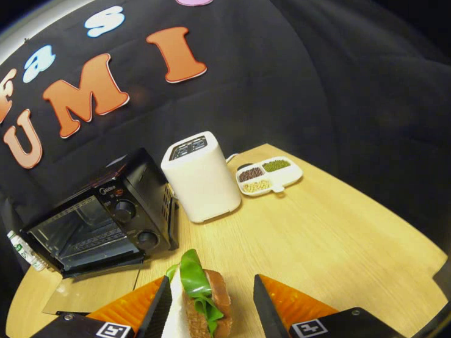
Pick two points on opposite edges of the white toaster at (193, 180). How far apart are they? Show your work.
Physical span ≈ 10.7 cm
Edges: (173, 190), (226, 166)
Apparent span = √((226 − 173)² + (190 − 166)²) = 58 px
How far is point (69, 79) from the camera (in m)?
0.476
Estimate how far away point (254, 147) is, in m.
0.722
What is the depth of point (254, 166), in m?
0.488
